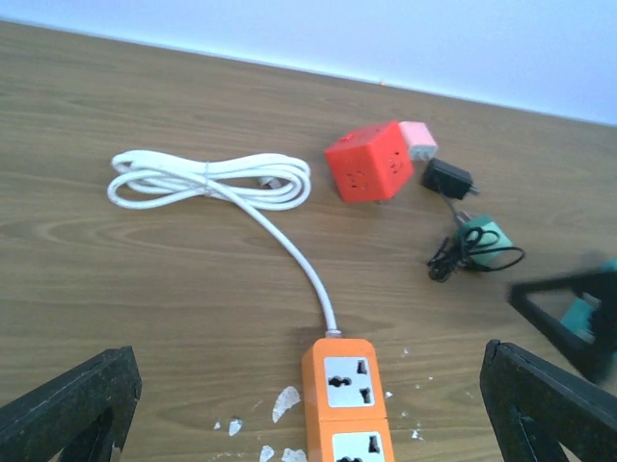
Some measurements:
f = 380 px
In a horizontally flipped copy of this image, which side of the orange power strip would the plug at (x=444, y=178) be on, right or left?

left

Suppose an object were set at the exact midpoint of the orange power strip and the plug. Would it show up left of the orange power strip in the image?

no

Scanning the photo from top to bottom, which of the plug or the orange power strip would you reach first?

the plug

Someone says the orange power strip is farther from the camera than the plug. Are they right?

no

